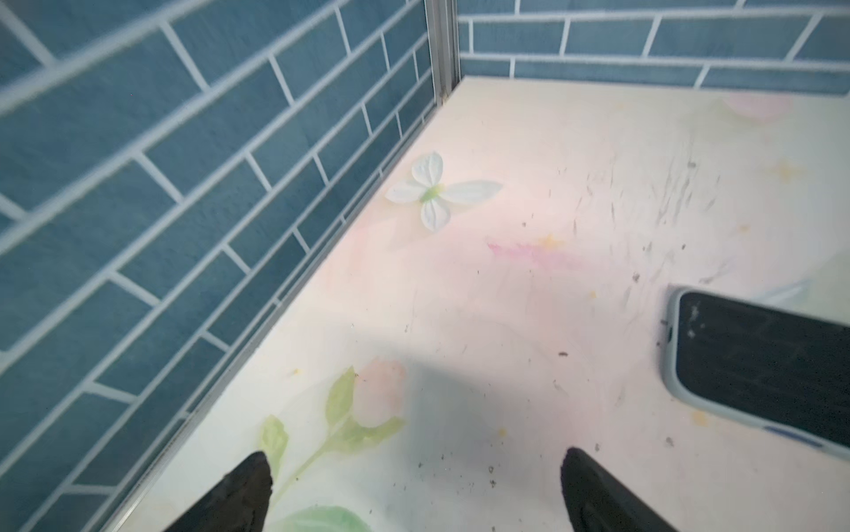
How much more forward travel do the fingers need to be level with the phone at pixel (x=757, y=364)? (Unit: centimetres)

Roughly 7.0 cm ahead of the tips.

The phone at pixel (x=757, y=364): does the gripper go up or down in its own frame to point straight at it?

Move the gripper down.

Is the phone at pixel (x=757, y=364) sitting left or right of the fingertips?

My answer: right.

